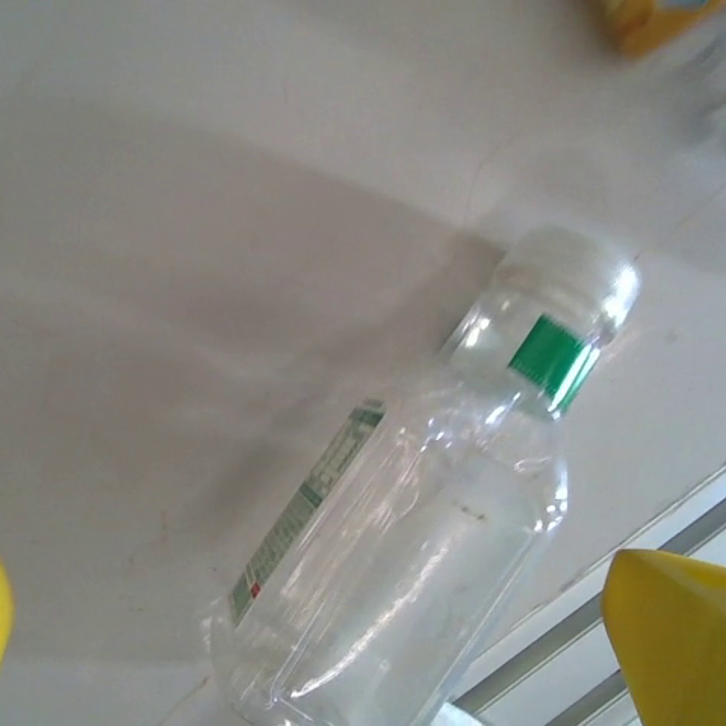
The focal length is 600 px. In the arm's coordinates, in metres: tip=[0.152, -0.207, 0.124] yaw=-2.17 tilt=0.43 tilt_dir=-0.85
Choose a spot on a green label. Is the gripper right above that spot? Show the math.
Green label: at (350, 439)
Spot straight below the gripper: (269, 455)
Gap right in the image: about 0.022 m
Gap up in the image: about 0.010 m
Image right, in the arm's axes = (cos(yaw), sin(yaw)) = (cos(-2.17), sin(-2.17)) = (-0.564, -0.826)
Image up, in the arm's axes = (-sin(yaw), cos(yaw)) = (0.826, -0.564)
Move = gap right * image right + gap up * image up = 0.022 * (-0.564, -0.826) + 0.010 * (0.826, -0.564) = (-0.004, -0.024) m
New position = tip + move = (0.152, -0.207) + (-0.004, -0.024) = (0.148, -0.231) m
Length of the move = sqrt((-0.004)^2 + (-0.024)^2) = 0.024 m
Lined up (within 0.02 m)? 0.024 >= 0.02, so no
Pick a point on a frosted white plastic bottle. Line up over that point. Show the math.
Frosted white plastic bottle: at (350, 623)
Spot straight below the gripper: (269, 455)
Gap right in the image: about 0.020 m
Gap up in the image: about -0.040 m
Image right, in the arm's axes = (cos(yaw), sin(yaw)) = (cos(-2.17), sin(-2.17)) = (-0.564, -0.826)
Image up, in the arm's axes = (-sin(yaw), cos(yaw)) = (0.826, -0.564)
Move = gap right * image right + gap up * image up = 0.020 * (-0.564, -0.826) + (-0.040) * (0.826, -0.564) = (-0.044, 0.006) m
New position = tip + move = (0.152, -0.207) + (-0.044, 0.006) = (0.108, -0.201) m
Length of the move = sqrt((-0.044)^2 + 0.006^2) = 0.044 m
Lined up to begin with (within 0.02 m)? 0.044 >= 0.02, so no
